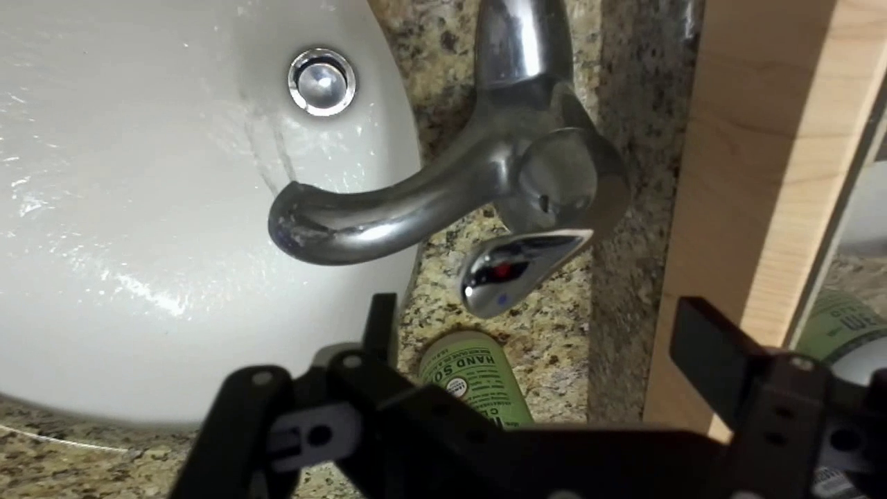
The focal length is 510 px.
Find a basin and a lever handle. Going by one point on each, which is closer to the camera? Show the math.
Basin: at (158, 134), depth ≈ 38.3 cm
Lever handle: at (513, 260), depth ≈ 15.7 cm
Comparison: 15.7 < 38.3
Answer: lever handle
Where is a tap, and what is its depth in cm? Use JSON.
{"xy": [528, 160], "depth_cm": 23.0}
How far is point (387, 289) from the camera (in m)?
0.39
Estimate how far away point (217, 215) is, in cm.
42.4
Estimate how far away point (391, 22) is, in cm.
24.7
